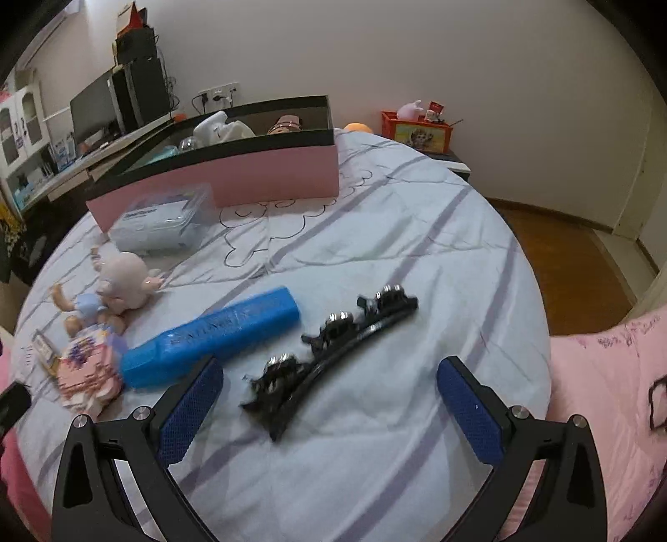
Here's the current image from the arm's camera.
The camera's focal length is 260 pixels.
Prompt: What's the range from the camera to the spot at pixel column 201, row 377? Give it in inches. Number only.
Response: 3.4

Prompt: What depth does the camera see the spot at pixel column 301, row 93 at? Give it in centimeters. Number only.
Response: 102.8

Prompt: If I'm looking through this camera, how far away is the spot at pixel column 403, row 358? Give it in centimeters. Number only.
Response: 10.8

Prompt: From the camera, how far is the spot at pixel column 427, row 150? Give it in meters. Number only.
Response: 1.054

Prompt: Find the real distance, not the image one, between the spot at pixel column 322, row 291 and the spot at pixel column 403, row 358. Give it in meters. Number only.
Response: 0.056

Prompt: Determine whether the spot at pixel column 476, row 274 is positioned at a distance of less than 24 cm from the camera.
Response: Yep.

